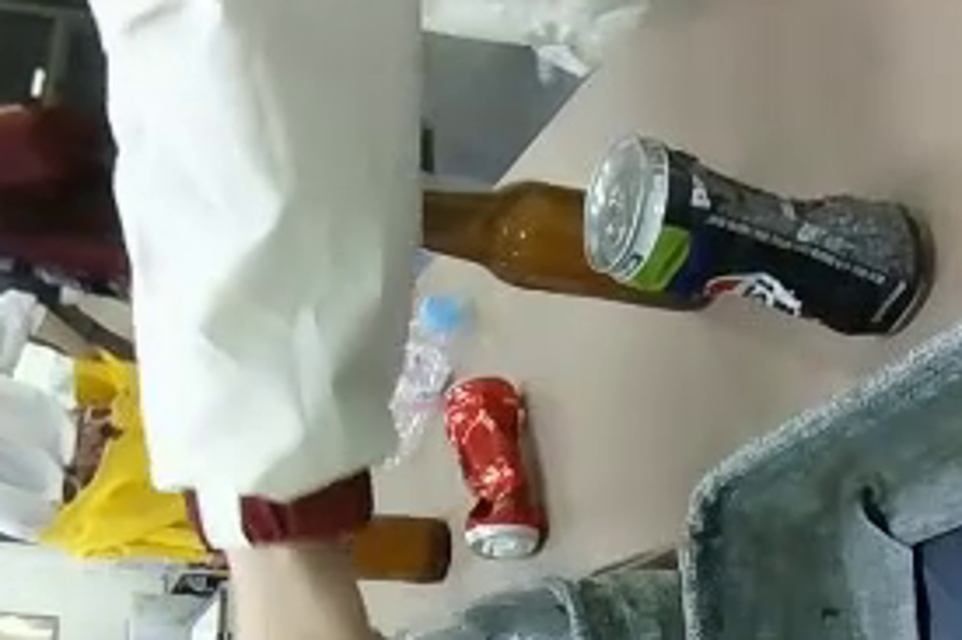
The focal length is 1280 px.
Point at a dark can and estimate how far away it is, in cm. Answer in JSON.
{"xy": [680, 229], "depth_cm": 44.7}
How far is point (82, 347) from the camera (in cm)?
288.2
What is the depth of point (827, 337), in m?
0.551
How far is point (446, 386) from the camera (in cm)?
103.6
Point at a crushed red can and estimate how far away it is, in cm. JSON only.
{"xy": [484, 414], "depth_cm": 85.5}
